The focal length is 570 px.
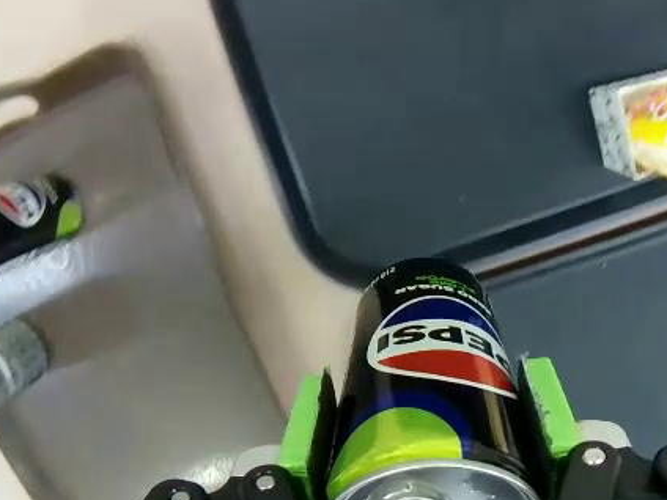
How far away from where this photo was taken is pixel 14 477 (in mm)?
480

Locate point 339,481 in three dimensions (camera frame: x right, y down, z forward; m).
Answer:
(0.001, 0.046, 0.107)

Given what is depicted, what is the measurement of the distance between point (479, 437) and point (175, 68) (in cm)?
31.8

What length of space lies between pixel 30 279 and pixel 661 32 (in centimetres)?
48.5

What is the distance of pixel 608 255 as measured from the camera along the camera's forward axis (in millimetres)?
344

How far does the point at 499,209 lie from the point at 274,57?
0.170m

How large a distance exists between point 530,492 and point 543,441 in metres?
0.016

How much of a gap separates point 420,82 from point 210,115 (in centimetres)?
13.6

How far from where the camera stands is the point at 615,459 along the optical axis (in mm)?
95

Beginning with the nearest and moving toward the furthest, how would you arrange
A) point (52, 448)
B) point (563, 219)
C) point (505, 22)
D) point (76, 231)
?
point (505, 22) < point (563, 219) < point (76, 231) < point (52, 448)

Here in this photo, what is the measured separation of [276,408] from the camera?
40.7 cm

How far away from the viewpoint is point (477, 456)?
0.333ft

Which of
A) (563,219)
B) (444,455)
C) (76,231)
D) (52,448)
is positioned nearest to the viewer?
(444,455)

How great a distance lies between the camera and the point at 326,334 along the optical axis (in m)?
0.387

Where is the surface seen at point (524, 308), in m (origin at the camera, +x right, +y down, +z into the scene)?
(0.126, 0.040, 0.362)

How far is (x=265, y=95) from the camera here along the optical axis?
34.6 centimetres

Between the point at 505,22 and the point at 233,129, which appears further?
the point at 233,129

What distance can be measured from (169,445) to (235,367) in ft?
0.335

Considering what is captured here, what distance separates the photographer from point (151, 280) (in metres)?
0.390

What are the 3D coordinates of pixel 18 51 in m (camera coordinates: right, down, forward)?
(-0.237, -0.144, 0.361)

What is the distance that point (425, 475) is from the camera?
0.103 m

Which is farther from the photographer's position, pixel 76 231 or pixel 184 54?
pixel 76 231
